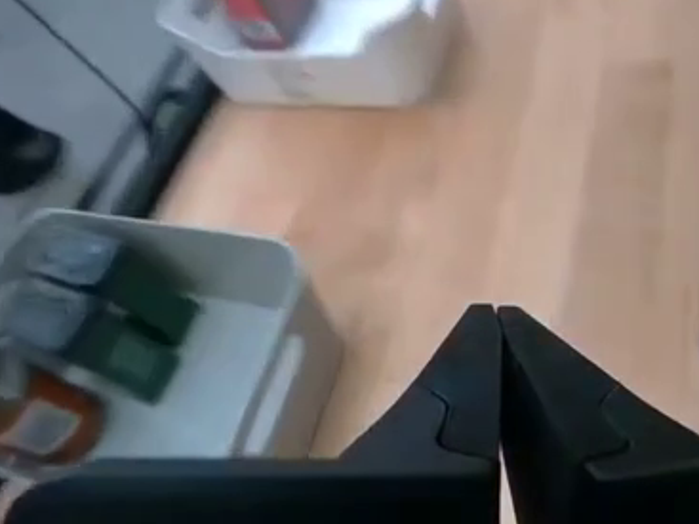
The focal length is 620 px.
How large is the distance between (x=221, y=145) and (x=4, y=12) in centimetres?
264.4

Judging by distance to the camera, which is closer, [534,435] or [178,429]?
[534,435]

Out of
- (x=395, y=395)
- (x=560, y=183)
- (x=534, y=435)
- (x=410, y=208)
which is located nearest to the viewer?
(x=534, y=435)

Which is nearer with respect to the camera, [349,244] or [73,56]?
[349,244]

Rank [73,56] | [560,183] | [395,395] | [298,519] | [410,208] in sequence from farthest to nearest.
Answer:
[73,56] → [410,208] → [560,183] → [395,395] → [298,519]

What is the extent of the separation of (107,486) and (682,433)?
5.3 centimetres

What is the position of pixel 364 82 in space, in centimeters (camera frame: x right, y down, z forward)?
(1.2, -12.4, 42.6)

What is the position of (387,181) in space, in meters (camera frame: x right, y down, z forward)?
(0.027, -0.054, 0.415)

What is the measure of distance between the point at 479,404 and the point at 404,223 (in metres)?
0.327

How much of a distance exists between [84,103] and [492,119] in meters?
1.976

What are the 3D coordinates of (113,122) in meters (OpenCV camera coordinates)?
(-0.715, -0.430, 1.993)

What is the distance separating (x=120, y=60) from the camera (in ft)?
7.090

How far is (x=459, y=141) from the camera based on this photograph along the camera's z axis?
41.2 centimetres

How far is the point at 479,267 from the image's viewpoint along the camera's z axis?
14.15 inches

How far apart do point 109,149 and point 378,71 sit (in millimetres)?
1693

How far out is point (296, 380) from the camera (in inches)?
12.10

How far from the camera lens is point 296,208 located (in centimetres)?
43.0

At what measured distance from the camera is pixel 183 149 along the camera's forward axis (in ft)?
1.613

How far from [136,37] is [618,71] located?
2.121 meters

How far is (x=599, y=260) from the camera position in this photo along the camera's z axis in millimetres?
335

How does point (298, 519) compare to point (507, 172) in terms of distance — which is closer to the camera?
point (298, 519)

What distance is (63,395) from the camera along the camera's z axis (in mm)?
359

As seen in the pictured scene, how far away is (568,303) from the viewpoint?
32.8 centimetres
